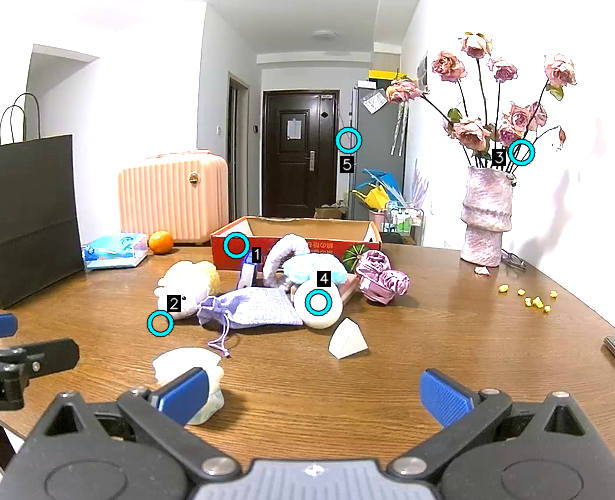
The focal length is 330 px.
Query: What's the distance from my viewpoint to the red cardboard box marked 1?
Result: 614 mm
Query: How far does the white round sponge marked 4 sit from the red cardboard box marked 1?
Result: 273 mm
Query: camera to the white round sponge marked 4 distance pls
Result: 398 mm
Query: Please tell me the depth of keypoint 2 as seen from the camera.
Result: 414 mm
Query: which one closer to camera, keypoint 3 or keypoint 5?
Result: keypoint 3
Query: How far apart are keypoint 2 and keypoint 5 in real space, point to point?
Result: 4811 mm
